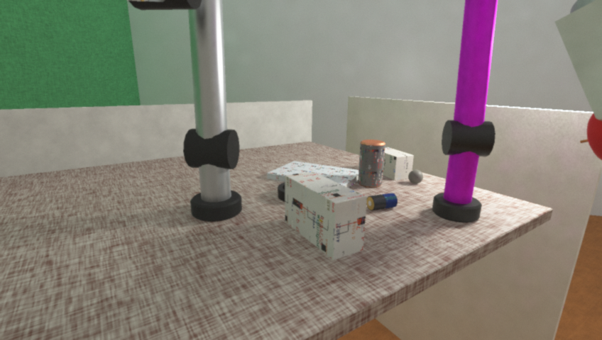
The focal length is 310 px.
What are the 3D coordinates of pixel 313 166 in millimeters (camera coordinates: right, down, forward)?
(39, -10, 987)

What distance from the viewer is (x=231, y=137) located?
623mm

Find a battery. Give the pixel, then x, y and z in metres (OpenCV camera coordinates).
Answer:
(382, 201), at (0.178, 0.069, 0.690)

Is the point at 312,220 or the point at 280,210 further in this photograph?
the point at 280,210

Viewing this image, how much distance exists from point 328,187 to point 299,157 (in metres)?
0.637

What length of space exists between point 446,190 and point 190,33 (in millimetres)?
598

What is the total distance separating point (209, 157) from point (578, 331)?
2042mm

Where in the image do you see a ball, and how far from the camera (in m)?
[415,176], 0.867 m

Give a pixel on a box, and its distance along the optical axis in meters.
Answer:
[326, 213], 0.503 meters

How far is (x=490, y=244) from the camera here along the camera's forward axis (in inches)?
22.57

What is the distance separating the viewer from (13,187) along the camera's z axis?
0.827 metres

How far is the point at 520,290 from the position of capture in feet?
3.417

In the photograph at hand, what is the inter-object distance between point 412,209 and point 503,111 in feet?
1.855

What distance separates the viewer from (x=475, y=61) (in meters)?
0.597

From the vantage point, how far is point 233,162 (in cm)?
64.7

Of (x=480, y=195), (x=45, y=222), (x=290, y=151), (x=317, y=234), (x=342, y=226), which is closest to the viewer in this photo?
(x=342, y=226)

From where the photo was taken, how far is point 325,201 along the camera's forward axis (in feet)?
1.642

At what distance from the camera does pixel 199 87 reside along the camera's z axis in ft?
1.939

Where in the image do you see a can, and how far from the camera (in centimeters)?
(371, 163), 82.7 centimeters

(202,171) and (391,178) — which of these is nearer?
(202,171)

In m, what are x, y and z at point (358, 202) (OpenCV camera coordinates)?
(0.092, 0.052, 0.501)
